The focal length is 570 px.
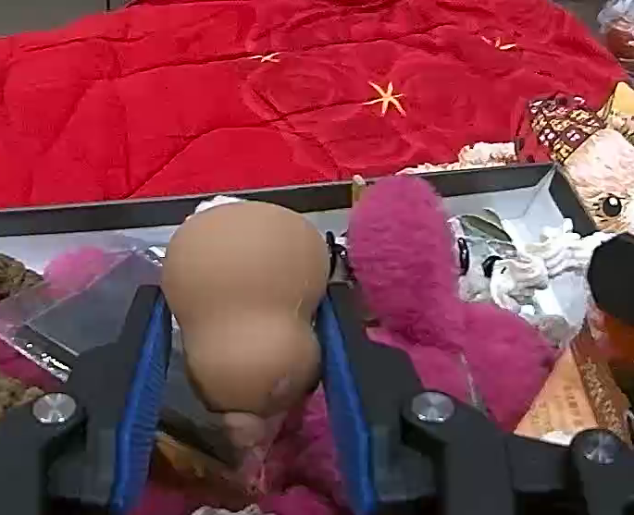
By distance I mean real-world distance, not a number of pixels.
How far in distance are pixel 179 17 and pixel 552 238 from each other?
0.824ft

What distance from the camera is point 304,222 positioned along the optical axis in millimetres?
116

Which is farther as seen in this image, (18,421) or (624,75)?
(624,75)

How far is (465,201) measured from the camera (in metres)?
0.249

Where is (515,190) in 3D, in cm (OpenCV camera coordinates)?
(9.4, -2.8, 25.6)

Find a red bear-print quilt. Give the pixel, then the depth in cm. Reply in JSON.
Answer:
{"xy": [167, 88], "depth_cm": 28.4}

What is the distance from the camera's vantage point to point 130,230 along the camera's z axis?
200 millimetres

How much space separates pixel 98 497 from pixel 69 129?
0.226m

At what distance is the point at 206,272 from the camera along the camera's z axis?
10.4cm

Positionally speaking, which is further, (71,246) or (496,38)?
(496,38)

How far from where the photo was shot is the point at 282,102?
293 mm

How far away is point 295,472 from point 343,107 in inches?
8.16

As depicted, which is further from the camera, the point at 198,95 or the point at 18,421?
the point at 198,95

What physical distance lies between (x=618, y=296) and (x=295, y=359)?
0.077 meters

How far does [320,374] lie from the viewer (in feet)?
0.358

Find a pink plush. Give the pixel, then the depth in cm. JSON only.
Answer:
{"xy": [412, 275], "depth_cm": 16.6}

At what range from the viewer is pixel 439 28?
1.147 feet

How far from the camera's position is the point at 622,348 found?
0.133 m

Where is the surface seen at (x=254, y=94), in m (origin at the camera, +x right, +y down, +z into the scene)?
(-0.033, -0.087, 0.294)
